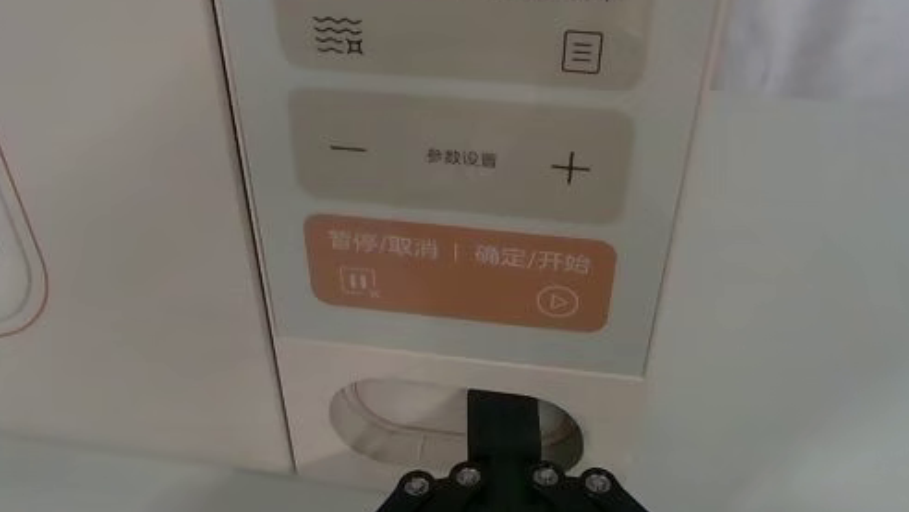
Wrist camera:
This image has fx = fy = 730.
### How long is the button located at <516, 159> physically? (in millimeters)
58 millimeters

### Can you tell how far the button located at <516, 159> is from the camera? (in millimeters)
124 millimeters

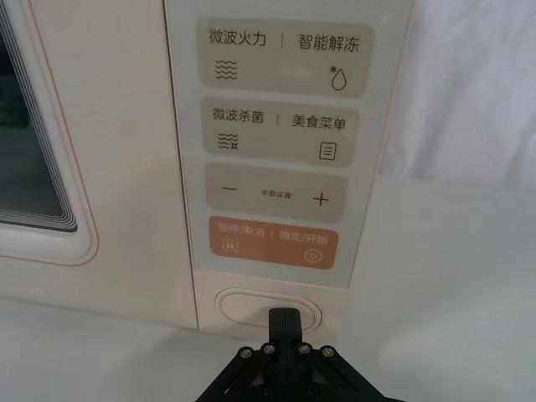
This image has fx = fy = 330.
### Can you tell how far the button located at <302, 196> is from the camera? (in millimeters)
137 millimeters

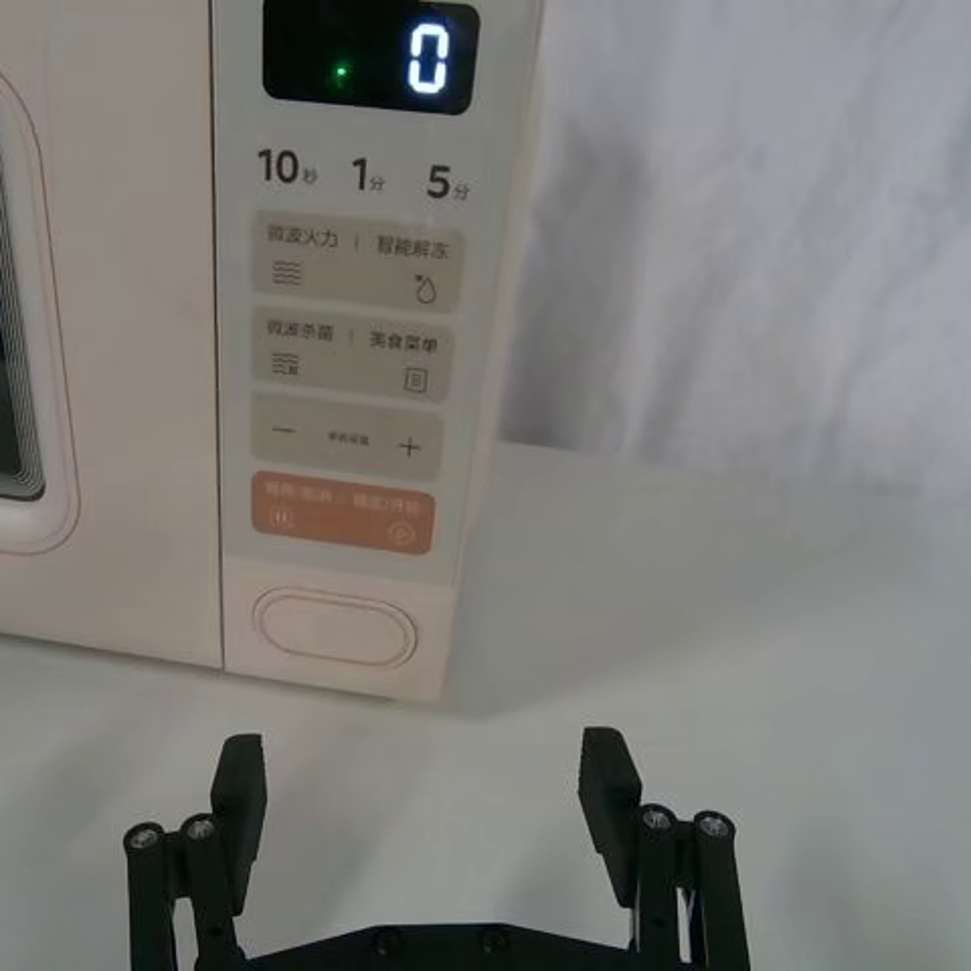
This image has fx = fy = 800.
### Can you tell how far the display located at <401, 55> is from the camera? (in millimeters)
193 millimeters

